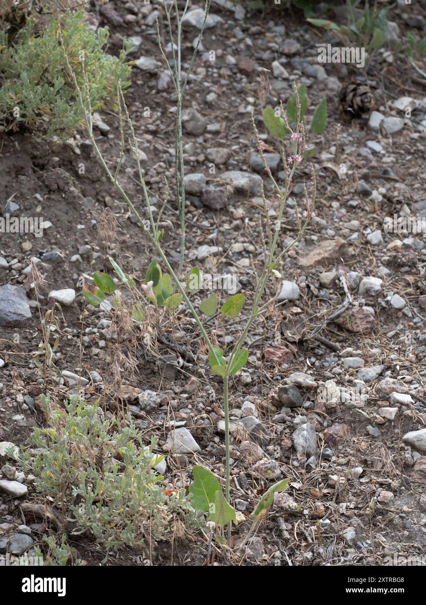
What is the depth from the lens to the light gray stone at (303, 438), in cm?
272.9
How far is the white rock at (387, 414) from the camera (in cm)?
279.5
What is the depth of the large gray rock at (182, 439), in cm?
268.6
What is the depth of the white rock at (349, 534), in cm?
237.3
